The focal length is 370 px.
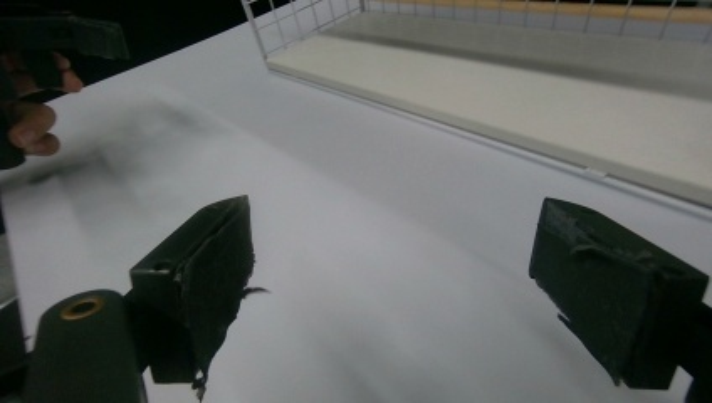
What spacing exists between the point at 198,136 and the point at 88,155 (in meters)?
0.11

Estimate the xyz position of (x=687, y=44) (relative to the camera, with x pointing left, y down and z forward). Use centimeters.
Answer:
(-23.3, -11.0, 25.5)

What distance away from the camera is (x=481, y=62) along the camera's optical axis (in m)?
0.29

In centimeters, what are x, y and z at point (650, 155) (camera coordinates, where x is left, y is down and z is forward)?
(-15.0, -2.3, 18.4)

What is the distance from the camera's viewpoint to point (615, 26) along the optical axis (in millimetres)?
332

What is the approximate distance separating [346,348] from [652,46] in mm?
301

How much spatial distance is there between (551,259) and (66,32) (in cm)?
33.6

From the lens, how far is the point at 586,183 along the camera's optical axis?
197 millimetres

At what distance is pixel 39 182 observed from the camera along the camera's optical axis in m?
0.31

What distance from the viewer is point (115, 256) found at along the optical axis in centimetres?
22.4

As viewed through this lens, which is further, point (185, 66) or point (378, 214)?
point (185, 66)

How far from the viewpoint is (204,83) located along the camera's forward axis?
1.369ft

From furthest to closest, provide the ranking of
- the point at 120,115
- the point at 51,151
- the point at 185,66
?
the point at 185,66, the point at 120,115, the point at 51,151

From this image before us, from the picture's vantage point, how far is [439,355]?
0.14 metres

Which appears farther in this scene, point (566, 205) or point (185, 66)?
point (185, 66)

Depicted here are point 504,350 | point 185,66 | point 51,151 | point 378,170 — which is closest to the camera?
point 504,350

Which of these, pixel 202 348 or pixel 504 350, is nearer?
pixel 202 348

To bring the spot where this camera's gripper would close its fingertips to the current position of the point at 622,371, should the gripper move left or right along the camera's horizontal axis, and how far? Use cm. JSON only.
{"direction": "right", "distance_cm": 4.1}

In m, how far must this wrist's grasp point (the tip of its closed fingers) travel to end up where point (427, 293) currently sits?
0.07

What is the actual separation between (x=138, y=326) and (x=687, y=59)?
335 mm

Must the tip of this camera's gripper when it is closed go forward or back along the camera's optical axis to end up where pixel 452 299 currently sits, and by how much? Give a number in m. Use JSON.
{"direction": "forward", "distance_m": 0.049}

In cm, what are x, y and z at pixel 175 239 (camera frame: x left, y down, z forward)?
(3.6, 0.8, 7.2)

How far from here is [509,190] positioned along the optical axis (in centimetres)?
20.5

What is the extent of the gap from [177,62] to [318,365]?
0.49 m

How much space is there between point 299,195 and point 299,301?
80mm

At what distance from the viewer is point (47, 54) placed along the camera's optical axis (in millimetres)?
277

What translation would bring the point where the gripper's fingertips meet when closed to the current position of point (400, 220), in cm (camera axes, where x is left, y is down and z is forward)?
(-1.6, 0.4, 9.0)
